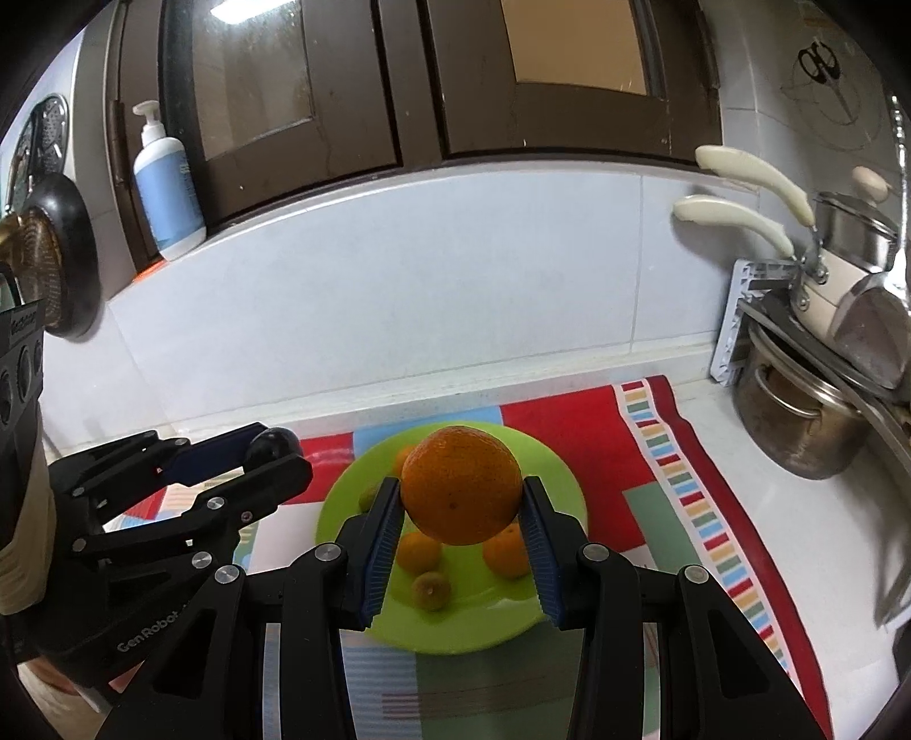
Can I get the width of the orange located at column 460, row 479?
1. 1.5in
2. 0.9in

1. 1.5in

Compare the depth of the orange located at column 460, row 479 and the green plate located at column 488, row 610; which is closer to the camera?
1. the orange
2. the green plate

1. the orange

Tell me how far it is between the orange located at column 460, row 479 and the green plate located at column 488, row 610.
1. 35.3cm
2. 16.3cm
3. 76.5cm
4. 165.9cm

2. 16.3cm

